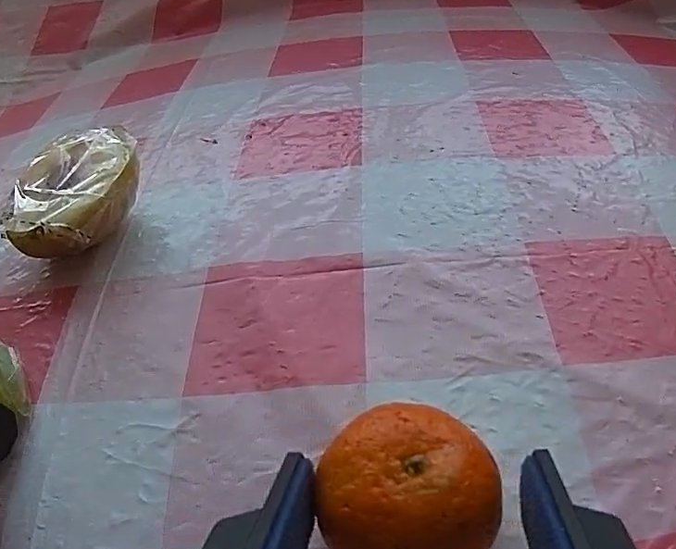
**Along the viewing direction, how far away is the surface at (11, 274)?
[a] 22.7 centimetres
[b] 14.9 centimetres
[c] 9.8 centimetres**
[a] 22.7 centimetres

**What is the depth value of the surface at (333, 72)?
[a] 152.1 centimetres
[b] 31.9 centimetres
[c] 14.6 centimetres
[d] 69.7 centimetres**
[b] 31.9 centimetres

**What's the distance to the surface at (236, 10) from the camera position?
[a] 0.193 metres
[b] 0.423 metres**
[b] 0.423 metres

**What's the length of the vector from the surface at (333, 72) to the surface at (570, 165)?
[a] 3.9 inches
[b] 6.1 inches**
[b] 6.1 inches

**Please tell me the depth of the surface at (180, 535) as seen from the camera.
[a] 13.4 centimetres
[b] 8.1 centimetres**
[a] 13.4 centimetres

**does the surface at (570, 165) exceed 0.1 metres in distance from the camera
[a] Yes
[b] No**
[a] Yes

